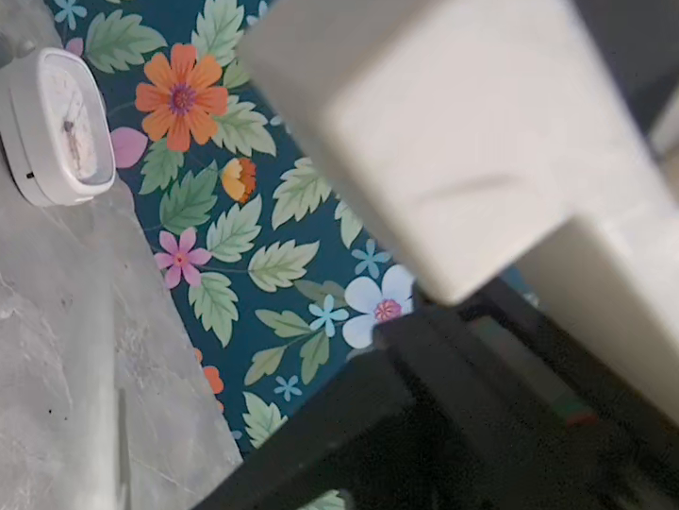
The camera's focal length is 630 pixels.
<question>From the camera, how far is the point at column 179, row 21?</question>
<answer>23.8 inches</answer>
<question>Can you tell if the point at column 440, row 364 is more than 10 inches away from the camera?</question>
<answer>Nope</answer>
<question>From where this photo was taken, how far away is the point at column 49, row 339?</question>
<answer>14.1 inches</answer>
